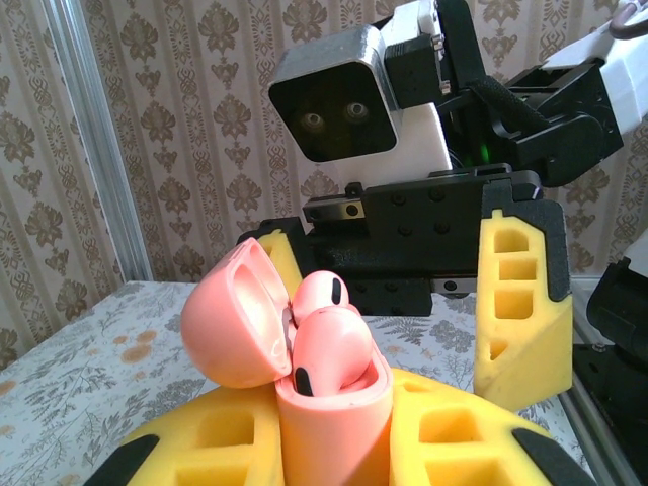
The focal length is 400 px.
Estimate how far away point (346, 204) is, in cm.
18.5
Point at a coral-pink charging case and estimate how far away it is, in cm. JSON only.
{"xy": [237, 329], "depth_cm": 6.2}
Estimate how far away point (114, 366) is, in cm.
52.8
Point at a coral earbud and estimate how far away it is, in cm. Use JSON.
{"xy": [334, 341], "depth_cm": 6.9}
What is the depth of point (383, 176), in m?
0.182
